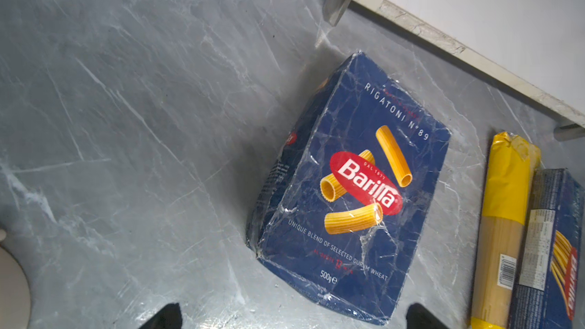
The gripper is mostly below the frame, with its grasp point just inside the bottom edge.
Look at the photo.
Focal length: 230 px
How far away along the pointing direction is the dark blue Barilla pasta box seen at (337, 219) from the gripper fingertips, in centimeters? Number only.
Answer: 11.0
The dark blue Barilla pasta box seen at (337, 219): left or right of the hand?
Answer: right
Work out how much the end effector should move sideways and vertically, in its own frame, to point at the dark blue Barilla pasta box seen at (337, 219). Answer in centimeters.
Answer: right by 3.9 / down by 3.1
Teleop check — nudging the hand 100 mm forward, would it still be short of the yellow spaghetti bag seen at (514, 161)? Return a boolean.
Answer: True
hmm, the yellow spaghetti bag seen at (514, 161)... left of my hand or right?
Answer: right
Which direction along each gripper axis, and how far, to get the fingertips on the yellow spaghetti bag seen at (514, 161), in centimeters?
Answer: right by 31.3 / down by 2.9 / forward by 24.1
